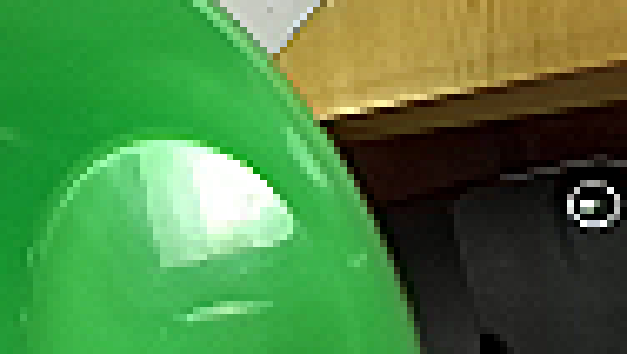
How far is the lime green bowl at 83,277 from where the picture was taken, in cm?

18 centimeters.

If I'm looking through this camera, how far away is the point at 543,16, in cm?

24 centimeters.

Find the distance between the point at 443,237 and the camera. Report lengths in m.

0.84 meters.

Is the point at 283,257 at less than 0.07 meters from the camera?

No.

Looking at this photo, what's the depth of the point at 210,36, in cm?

12 centimeters.

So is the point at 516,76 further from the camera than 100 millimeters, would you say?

Yes.

